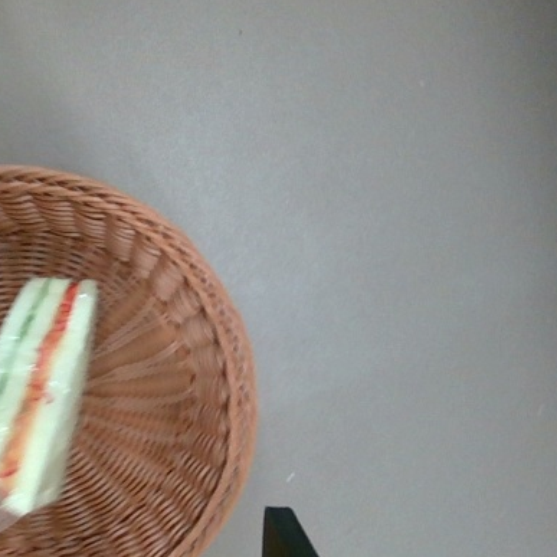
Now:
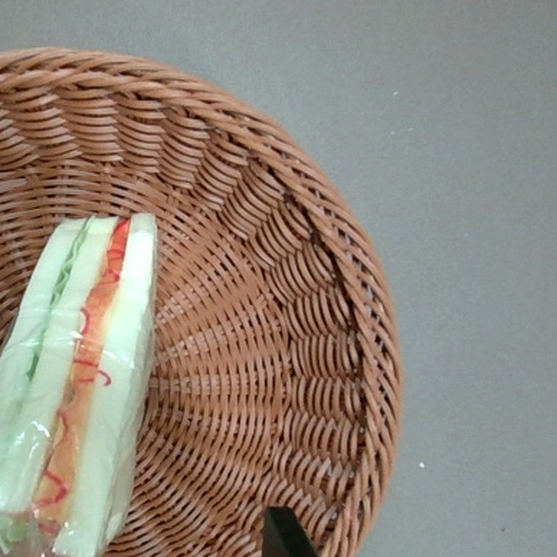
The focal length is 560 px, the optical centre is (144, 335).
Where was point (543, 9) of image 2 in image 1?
[396, 153]
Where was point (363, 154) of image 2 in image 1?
[260, 244]
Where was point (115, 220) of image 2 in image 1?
[69, 282]
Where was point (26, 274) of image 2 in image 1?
[3, 313]
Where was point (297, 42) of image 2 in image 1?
[216, 159]
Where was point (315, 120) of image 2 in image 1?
[226, 216]
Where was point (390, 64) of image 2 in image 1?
[284, 180]
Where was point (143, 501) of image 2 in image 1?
[76, 483]
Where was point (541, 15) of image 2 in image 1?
[395, 157]
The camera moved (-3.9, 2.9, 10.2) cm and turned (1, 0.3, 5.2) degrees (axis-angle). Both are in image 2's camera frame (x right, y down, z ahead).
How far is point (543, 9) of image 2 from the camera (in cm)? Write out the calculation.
Same point in image 1: (396, 153)
Lens distortion: small
Corrected for the turn = (396, 153) rotated by (-1, -0.3, -5.2) degrees = (374, 142)
Disparity in x = 374 - 543 = -169 px
Pixels from centre = 374 - 144 = 230 px
Depth = (focal length * move right - pixels from centre * move ahead) / disparity = (560 * (-3.9) - 230 * 10.2) / (-169) = (-2184 - 2346) / (-169) = -4530 / (-169) = 26.8 cm
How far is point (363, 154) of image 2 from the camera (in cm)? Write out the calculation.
Same point in image 1: (260, 244)
Lens distortion: small
Corrected for the turn = (260, 244) rotated by (-1, -0.3, -5.2) degrees = (248, 244)
Disparity in x = 248 - 363 = -115 px
Pixels from centre = 248 - 144 = 104 px
Depth = (focal length * move right - pixels from centre * move ahead) / disparity = (560 * (-3.9) - 104 * 10.2) / (-115) = (-2184 - 1060.8) / (-115) = -3244.8 / (-115) = 28.2 cm
